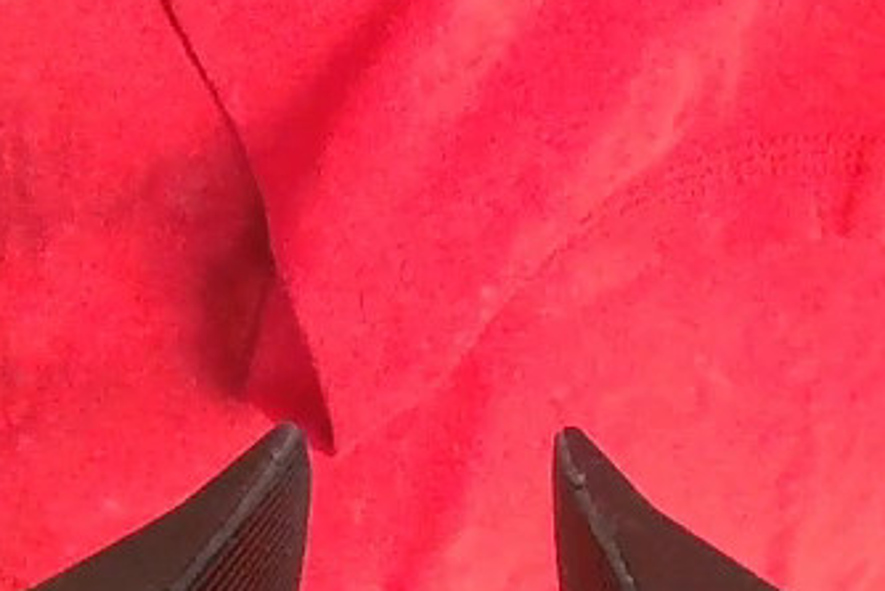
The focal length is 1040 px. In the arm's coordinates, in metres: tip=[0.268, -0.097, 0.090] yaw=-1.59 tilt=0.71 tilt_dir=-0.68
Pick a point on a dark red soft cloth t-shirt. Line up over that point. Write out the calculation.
Dark red soft cloth t-shirt: pixel (435, 64)
Going straight down, the gripper lands at: (278, 312)
Offset right in the image ≈ 0.038 m
Offset up in the image ≈ 0.045 m
Image right, in the arm's axes = (cos(yaw), sin(yaw)) = (cos(-1.59), sin(-1.59)) = (-0.019, -1.000)
Image up, in the arm's axes = (-sin(yaw), cos(yaw)) = (1.000, -0.019)
Move = offset right × image right + offset up × image up = 0.038 × (-0.019, -1.000) + 0.045 × (1.000, -0.019) = (0.044, -0.039) m
Target = tip + move = (0.268, -0.097) + (0.044, -0.039) = (0.312, -0.136) m
Length of the move = √(0.044² + (-0.039)²) = 0.059 m
Lined up before the move (within 0.02 m)? 0.059 ≥ 0.02, so no
